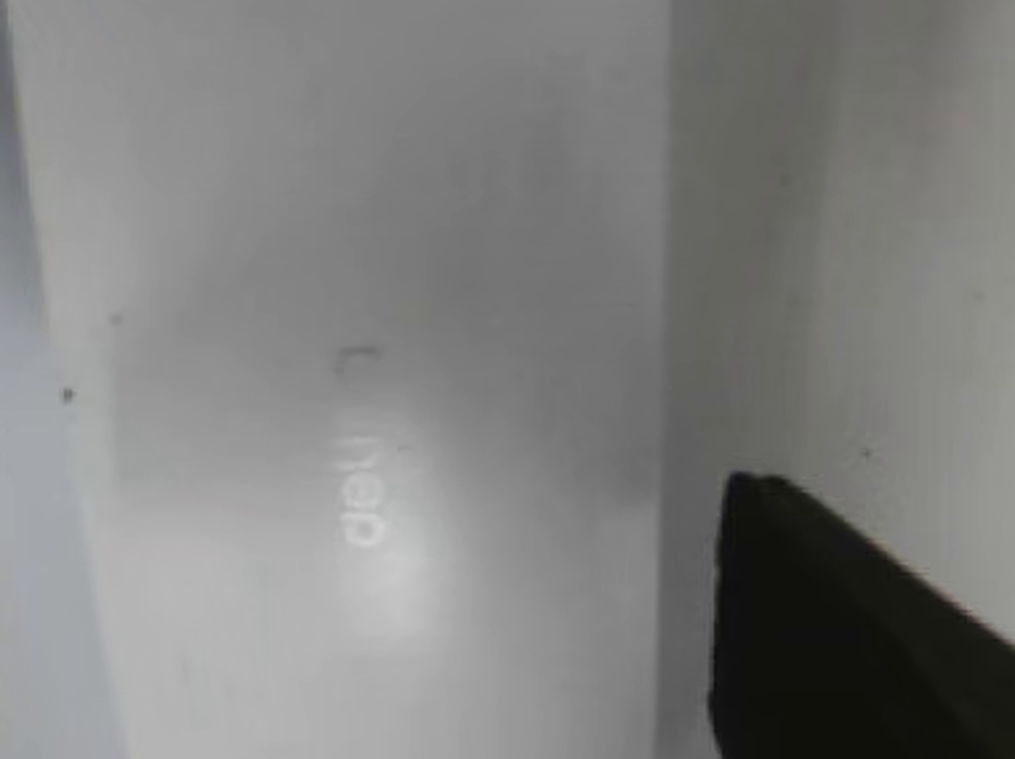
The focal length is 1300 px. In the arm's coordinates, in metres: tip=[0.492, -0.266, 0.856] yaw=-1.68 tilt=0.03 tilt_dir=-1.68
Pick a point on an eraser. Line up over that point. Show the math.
Eraser: at (342, 241)
Going straight down, the gripper lands at: (337, 460)
Gap right in the image ≈ 0.000 m
Gap up in the image ≈ 0.024 m
Image right, in the arm's axes = (cos(yaw), sin(yaw)) = (cos(-1.68), sin(-1.68)) = (-0.109, -0.994)
Image up, in the arm's axes = (-sin(yaw), cos(yaw)) = (0.994, -0.109)
Move = gap right × image right + gap up × image up = 0.000 × (-0.109, -0.994) + 0.024 × (0.994, -0.109) = (0.024, -0.003) m
Target = tip + move = (0.492, -0.266) + (0.024, -0.003) = (0.516, -0.269) m
Length of the move = √(0.024² + (-0.003)²) = 0.024 m
Lined up already (within 0.02 m)? 0.024 ≥ 0.02, so no
